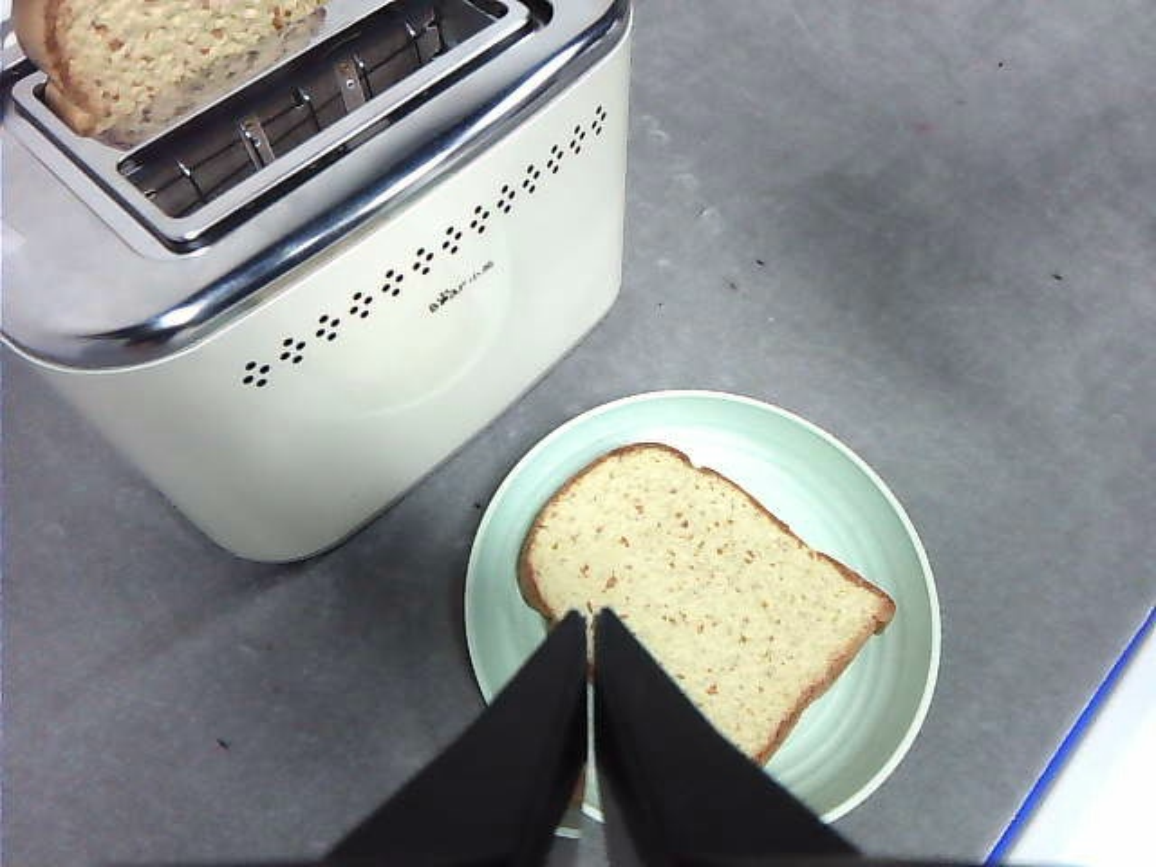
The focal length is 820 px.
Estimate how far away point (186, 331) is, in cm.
23.4
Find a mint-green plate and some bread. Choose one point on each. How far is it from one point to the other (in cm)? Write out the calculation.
Mint-green plate: at (853, 736), depth ≈ 34.1 cm
Bread: at (748, 615), depth ≈ 34.5 cm
Gap in the image plane ≈ 6.5 cm
Depth gap = 34.5 - 34.1 = 0.4 cm
Straight-line distance = √(gap in the image plane² + depth gap²) = √(6.5² + 0.4²) = 6.5 cm
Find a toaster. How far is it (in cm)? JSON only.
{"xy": [295, 293], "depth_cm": 25.0}
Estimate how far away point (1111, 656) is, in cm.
36.6
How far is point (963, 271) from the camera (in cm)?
47.6
